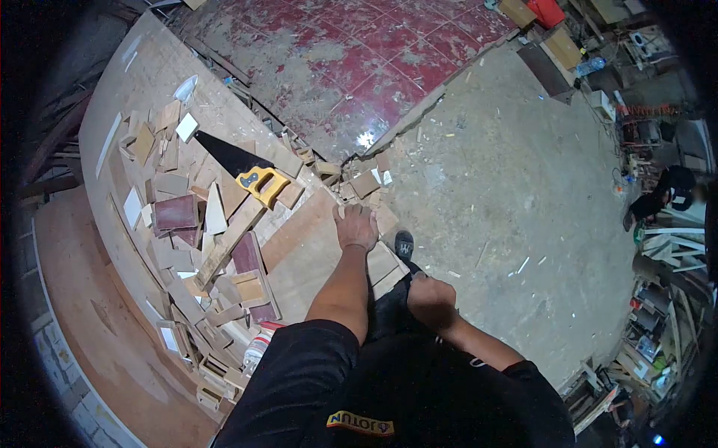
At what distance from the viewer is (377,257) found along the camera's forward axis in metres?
0.62

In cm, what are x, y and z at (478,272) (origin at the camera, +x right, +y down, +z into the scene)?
(73.6, 27.7, 144.8)

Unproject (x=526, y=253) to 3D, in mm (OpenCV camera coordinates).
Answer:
(1173, 165, 1449)

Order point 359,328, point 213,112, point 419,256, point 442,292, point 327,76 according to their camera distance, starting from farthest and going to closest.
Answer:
point 419,256, point 327,76, point 213,112, point 442,292, point 359,328

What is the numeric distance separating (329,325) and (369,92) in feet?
3.93

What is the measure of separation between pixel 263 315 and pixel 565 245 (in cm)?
216.3

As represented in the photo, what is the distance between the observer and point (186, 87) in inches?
19.49

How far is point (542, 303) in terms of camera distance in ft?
5.09

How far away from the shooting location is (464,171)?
1.30m

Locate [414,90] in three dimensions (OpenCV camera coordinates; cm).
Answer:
(23.3, -77.1, 107.2)

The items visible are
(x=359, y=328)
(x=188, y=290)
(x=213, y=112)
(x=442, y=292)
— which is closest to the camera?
(x=359, y=328)

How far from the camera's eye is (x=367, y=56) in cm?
102.4

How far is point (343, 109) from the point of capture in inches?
43.71

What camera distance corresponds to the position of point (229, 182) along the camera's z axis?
0.59 meters

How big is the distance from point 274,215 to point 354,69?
983 mm

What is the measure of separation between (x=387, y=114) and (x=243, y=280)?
1.04m

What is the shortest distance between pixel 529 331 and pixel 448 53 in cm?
230.3

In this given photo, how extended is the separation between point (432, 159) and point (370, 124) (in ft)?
1.37

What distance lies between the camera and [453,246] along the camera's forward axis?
1.39 m

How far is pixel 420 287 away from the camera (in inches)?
16.91

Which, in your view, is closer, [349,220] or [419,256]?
[349,220]

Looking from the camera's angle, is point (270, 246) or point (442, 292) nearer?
point (442, 292)

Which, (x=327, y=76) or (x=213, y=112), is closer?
(x=213, y=112)
